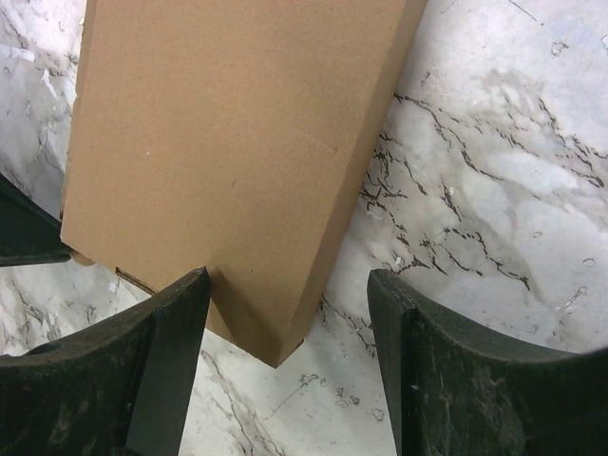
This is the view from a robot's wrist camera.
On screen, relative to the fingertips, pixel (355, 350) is lower.
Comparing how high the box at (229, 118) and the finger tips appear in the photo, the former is higher.
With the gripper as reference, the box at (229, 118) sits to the left.
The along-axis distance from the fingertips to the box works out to 43 millimeters.
